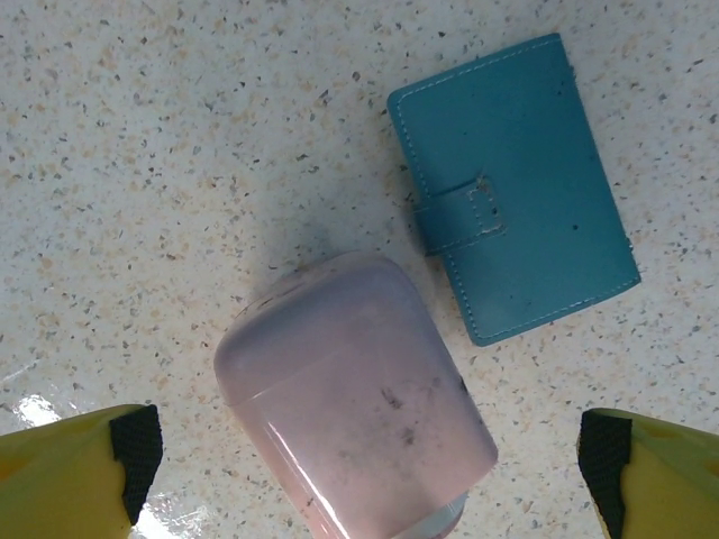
From the camera's view, the teal wallet is on which side of the pink bottle at (353, 393): right or left? Right.
Reading the picture like a line of English text, which of the teal wallet or the pink bottle at (353, 393) would you reach first? The pink bottle.
In a NumPy image array indexed as img[row, col] with row 0 at the top, is the row index of the pink bottle at (353, 393) smaller than that of the teal wallet? No.
If the two objects were actually the same size, which would look bigger in the image, the pink bottle at (353, 393) or the teal wallet? The pink bottle.
